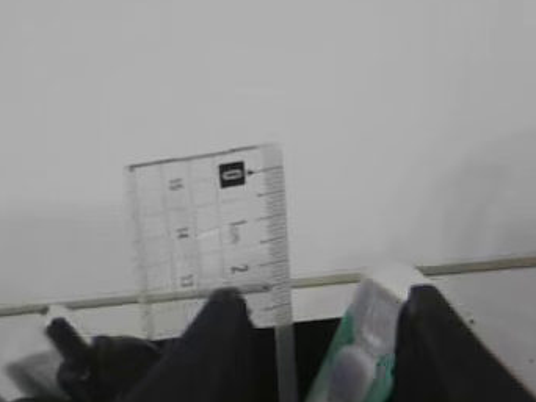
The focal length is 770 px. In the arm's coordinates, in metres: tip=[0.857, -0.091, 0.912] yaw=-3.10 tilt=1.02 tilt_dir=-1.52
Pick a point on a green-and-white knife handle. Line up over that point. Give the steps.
Green-and-white knife handle: at (347, 380)
Spot straight below the gripper: (320, 389)
Gap right in the image ≈ 0.006 m
Gap up in the image ≈ 0.000 m
Image right, in the arm's axes = (cos(yaw), sin(yaw)) = (cos(-3.10), sin(-3.10)) = (-0.999, -0.042)
Image up, in the arm's axes = (-sin(yaw), cos(yaw)) = (0.042, -0.999)
Move = gap right * image right + gap up * image up = 0.006 * (-0.999, -0.042) + 0.000 * (0.042, -0.999) = (-0.006, 0.000) m
Target = tip + move = (0.857, -0.091) + (-0.006, 0.000) = (0.851, -0.091) m
Distance to move = sqrt((-0.006)^2 + 0.000^2) = 0.006 m
Lined up before the move (within 0.02 m)? 0.006 < 0.02, so yes
